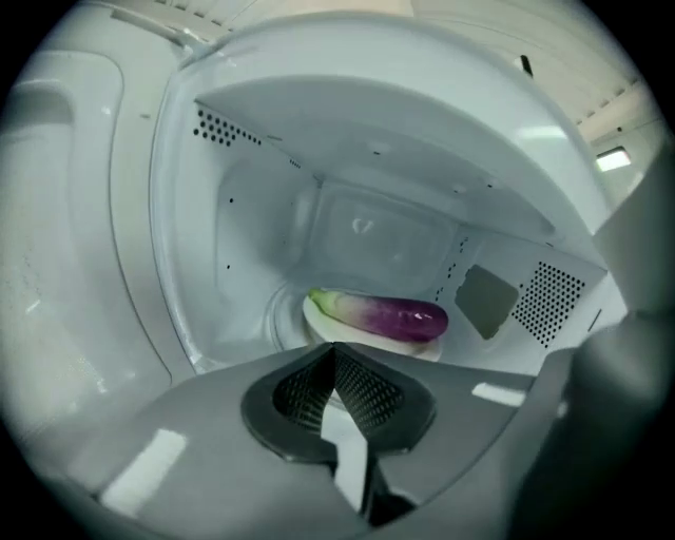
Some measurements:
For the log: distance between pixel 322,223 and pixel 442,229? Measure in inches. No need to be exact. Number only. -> 9
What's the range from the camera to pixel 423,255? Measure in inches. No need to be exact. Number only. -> 11
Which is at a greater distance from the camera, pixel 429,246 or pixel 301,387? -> pixel 429,246
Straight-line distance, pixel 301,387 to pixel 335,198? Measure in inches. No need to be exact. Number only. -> 10
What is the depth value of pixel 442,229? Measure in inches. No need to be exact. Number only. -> 10
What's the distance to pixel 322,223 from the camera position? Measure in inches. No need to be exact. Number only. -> 11
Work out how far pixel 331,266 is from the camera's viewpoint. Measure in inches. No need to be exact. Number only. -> 12
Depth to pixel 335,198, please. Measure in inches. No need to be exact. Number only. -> 10
